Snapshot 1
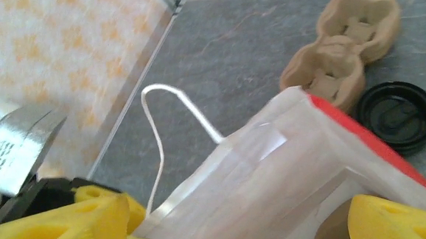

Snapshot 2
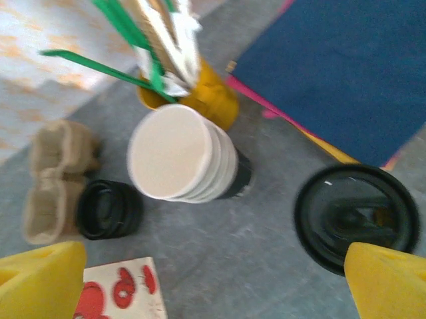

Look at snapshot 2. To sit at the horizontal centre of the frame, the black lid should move left.
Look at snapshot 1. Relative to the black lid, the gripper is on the left.
